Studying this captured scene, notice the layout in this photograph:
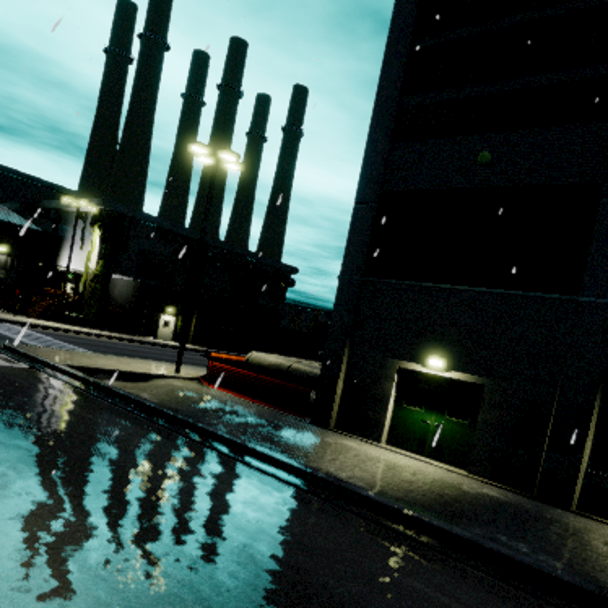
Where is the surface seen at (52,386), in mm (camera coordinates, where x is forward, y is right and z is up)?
(16570, -7420, -2644)

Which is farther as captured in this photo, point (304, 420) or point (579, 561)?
point (304, 420)

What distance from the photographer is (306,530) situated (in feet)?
24.8

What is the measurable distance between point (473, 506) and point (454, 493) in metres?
0.69

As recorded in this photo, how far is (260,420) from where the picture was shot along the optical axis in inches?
670

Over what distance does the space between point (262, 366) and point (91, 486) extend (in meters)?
13.8

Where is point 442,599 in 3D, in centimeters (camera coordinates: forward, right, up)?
(588, 174, -371)

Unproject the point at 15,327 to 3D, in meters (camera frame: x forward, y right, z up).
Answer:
(36.17, -18.12, -1.95)

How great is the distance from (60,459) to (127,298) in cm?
4378

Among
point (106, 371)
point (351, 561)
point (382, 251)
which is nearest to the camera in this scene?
point (351, 561)

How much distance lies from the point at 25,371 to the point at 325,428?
10151mm

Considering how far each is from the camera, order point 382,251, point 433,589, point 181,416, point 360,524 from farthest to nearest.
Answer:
point 382,251 > point 181,416 > point 360,524 > point 433,589

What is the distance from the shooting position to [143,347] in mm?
41306

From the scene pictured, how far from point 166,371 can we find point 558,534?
61.4 ft

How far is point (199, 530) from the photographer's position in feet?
22.9

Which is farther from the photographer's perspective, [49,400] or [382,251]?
[382,251]

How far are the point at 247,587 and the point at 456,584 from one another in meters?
2.88

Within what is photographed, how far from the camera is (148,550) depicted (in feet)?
20.2

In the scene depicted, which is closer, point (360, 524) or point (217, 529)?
point (217, 529)

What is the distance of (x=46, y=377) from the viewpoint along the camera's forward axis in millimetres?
17897

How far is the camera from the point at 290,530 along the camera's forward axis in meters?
7.47

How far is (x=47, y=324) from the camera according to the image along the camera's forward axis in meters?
41.8

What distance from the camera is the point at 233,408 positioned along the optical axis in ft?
59.9
